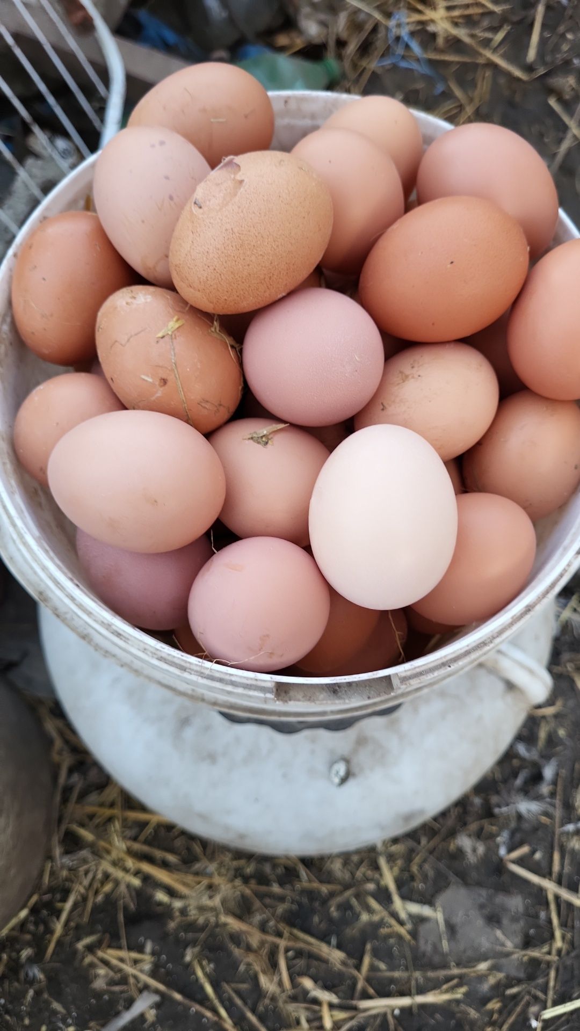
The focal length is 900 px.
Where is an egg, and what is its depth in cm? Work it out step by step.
Location: (384, 516)
Edge pixels: (380, 607), (386, 426)
Apparent size = √((386 - 380)² + (607 - 426)²) = 181 px
Physical size ≈ 5.5 cm
Distance from the camera = focal length · physical size / apparent size = 900 · 5.5 / 181 = 27.3 cm
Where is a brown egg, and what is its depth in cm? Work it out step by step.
Location: (444, 269)
Edge pixels: (368, 310), (520, 230)
Apparent size = √((520 - 368)² + (310 - 230)²) = 172 px
Physical size ≈ 5.6 cm
Distance from the camera = focal length · physical size / apparent size = 900 · 5.6 / 172 = 29.3 cm
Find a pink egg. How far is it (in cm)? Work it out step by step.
Location: (137, 479)
Edge pixels: (49, 463), (224, 496)
Apparent size = √((224 - 49)² + (496 - 463)²) = 178 px
Physical size ≈ 5.4 cm
Distance from the camera = focal length · physical size / apparent size = 900 · 5.4 / 178 = 27.3 cm
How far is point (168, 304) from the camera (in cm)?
29.1
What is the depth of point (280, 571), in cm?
27.8
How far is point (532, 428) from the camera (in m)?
0.31
